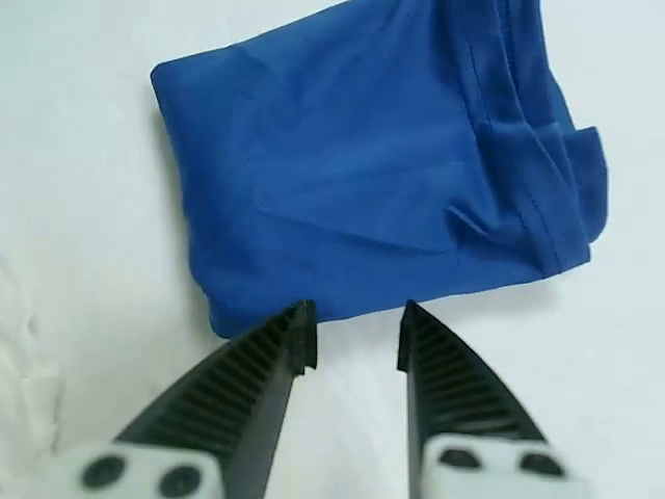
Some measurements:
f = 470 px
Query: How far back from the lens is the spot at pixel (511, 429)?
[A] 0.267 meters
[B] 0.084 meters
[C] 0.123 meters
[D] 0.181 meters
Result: [B]
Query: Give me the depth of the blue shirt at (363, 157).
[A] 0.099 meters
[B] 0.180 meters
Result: [B]
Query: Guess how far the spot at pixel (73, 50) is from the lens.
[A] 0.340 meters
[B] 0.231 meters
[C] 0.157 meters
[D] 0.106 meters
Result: [B]
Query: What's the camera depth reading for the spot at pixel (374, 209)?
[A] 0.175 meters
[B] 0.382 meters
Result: [A]
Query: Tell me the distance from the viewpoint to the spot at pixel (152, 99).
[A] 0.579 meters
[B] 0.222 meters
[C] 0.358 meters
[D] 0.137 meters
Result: [B]
